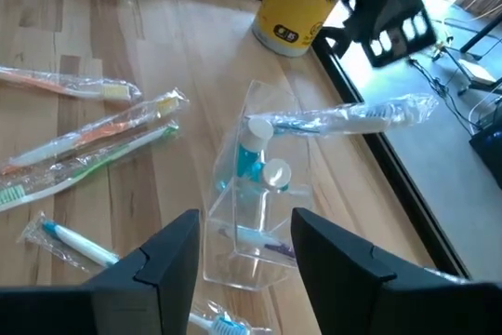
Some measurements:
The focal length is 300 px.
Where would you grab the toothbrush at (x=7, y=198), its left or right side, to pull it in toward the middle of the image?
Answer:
right
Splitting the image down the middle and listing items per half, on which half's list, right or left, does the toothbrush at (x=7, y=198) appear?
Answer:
left
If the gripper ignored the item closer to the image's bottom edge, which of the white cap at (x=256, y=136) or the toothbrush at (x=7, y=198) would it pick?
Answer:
the white cap
